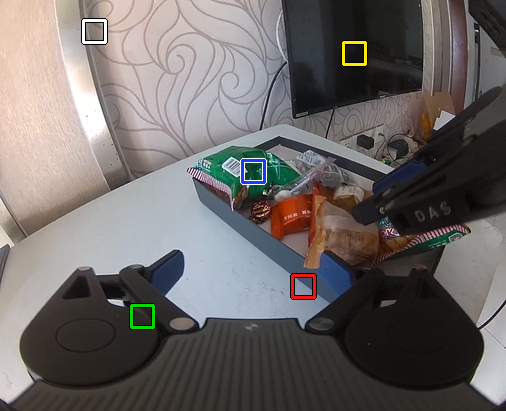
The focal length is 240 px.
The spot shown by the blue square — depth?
27.1 centimetres.
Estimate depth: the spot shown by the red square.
21.1 centimetres.
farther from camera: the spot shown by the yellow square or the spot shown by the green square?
The spot shown by the yellow square.
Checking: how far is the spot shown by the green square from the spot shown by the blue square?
22.4 centimetres.
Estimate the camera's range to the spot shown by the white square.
32.5 centimetres.
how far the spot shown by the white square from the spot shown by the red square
60.5 centimetres.
